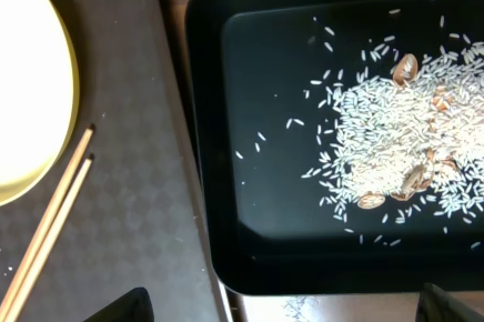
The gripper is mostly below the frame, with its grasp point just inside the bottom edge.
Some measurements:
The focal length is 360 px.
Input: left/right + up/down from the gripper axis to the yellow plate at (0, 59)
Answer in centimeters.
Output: Left 19.5 centimeters and up 4.8 centimeters.
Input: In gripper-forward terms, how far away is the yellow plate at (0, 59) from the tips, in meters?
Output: Approximately 0.191 meters.
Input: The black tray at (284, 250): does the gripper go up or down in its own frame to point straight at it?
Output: Down.
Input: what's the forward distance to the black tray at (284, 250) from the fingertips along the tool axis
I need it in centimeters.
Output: Approximately 14.4 centimeters.
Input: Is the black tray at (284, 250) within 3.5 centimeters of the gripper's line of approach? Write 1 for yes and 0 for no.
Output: 0
